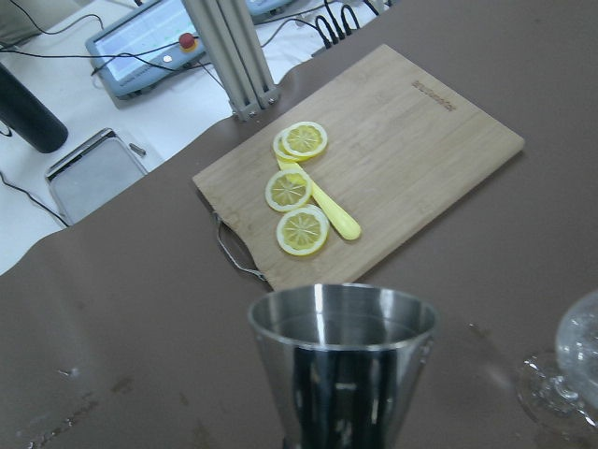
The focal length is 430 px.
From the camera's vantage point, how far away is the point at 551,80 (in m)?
0.54

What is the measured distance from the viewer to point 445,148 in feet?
1.67

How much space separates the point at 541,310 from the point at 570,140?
21.1 cm

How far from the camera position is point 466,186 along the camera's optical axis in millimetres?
484

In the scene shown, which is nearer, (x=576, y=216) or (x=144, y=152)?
(x=576, y=216)

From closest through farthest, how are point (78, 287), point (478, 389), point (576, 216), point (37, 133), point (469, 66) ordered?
point (478, 389) < point (576, 216) < point (78, 287) < point (469, 66) < point (37, 133)

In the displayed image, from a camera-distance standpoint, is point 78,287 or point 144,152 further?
point 144,152

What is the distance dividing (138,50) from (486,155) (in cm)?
70.8

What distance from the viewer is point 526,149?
504mm

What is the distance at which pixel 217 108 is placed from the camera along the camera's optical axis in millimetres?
788

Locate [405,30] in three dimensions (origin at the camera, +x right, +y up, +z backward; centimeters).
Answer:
(15.6, 28.8, -63.6)

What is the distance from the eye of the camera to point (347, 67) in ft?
2.03

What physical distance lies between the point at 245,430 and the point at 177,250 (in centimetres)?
22.8

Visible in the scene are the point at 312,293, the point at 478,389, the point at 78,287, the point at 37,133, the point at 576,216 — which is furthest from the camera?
the point at 37,133

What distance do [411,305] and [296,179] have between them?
29.4 centimetres

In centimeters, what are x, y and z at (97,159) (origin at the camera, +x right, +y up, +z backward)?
(-34.6, 11.6, -74.5)

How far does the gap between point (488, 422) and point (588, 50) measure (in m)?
0.48

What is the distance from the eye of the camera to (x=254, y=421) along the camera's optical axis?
42.5cm

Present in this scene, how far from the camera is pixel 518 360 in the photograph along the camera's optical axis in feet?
1.32

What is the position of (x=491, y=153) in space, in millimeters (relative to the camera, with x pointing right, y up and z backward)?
(219, 83, -494)

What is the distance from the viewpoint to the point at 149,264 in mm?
537

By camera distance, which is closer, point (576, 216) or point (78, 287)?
point (576, 216)

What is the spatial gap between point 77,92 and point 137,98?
156 mm
